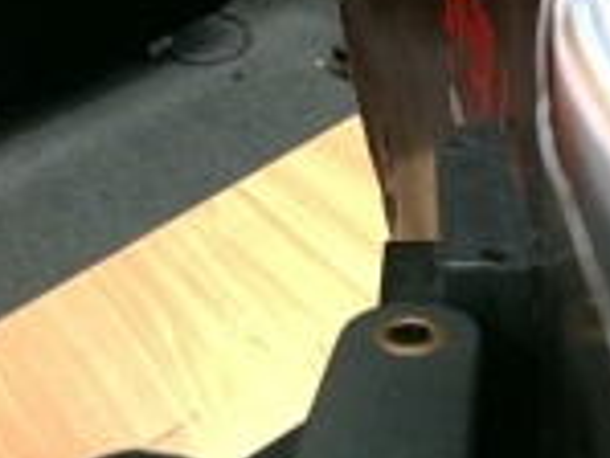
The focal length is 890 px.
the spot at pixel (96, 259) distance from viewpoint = 1.5 m
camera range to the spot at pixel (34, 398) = 0.6 m
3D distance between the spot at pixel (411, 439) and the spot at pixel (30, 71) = 1.6 m
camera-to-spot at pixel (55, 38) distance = 1.6 m
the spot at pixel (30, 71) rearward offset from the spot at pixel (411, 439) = 1.5 m
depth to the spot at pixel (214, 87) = 1.8 m
